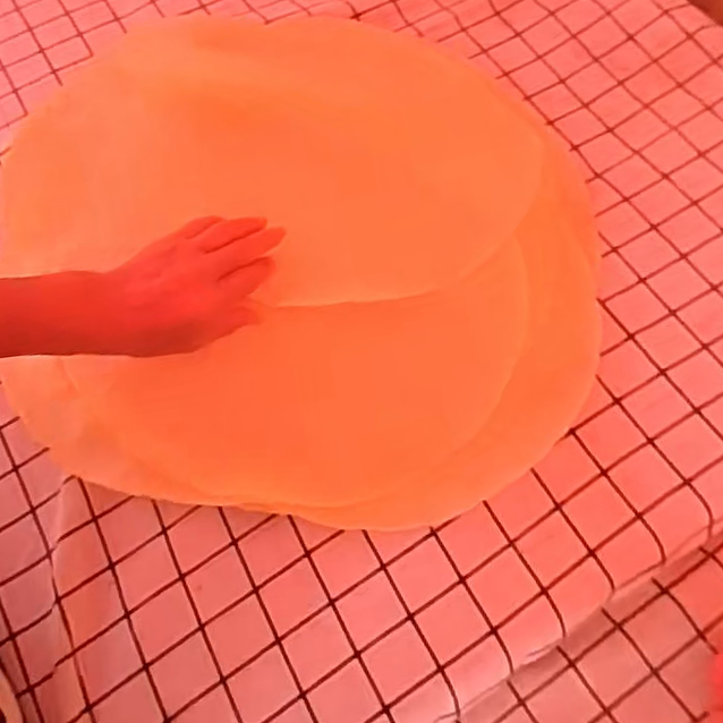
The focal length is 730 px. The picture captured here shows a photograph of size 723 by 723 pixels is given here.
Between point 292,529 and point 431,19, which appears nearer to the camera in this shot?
point 292,529

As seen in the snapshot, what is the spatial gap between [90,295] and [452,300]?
0.268 m

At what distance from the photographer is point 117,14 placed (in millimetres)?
687

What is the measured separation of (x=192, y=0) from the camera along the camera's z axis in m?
0.697

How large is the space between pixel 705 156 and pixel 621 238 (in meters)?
0.116

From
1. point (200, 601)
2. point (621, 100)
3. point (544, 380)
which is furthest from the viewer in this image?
point (621, 100)

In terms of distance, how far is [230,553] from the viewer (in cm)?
51.0

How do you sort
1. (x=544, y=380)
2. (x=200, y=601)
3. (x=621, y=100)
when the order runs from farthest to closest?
1. (x=621, y=100)
2. (x=544, y=380)
3. (x=200, y=601)

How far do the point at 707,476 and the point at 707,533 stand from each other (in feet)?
0.121

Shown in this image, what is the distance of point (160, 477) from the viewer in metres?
0.493

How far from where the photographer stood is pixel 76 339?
1.464 ft

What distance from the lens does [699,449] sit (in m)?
0.555

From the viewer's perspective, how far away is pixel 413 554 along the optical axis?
51.9 cm

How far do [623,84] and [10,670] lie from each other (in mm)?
692

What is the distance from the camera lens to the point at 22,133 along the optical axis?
604 millimetres

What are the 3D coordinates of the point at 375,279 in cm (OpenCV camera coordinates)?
(0.8, -6.4, 56.3)

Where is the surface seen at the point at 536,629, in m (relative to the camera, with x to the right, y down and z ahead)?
(0.107, 0.168, 0.512)

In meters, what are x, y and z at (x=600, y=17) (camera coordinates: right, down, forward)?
(0.227, -0.335, 0.715)

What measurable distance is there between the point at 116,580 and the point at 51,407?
0.428ft

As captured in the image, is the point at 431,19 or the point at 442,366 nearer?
the point at 442,366

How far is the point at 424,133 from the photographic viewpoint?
595 mm

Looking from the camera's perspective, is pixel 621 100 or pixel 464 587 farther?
pixel 621 100

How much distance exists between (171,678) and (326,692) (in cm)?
9.9
